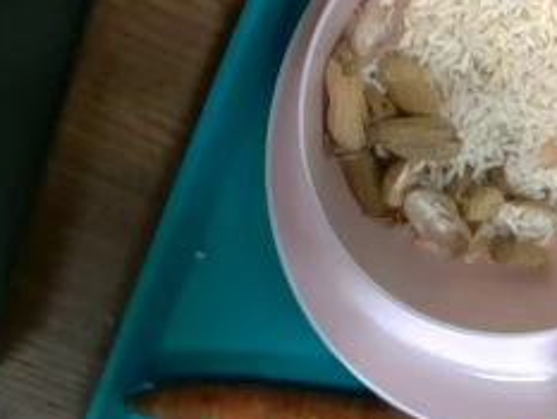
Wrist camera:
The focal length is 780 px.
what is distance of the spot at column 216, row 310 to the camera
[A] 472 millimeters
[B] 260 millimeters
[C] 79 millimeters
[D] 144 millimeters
[B] 260 millimeters
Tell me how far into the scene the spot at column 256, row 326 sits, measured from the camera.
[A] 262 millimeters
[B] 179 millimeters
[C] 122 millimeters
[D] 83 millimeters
[A] 262 millimeters
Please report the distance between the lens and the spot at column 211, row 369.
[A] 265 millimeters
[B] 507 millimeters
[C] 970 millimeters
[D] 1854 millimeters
[A] 265 millimeters
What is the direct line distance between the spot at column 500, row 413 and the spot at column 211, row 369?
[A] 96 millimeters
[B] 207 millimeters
[A] 96 millimeters
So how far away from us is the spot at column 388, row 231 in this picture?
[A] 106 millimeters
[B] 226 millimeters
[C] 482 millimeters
[B] 226 millimeters
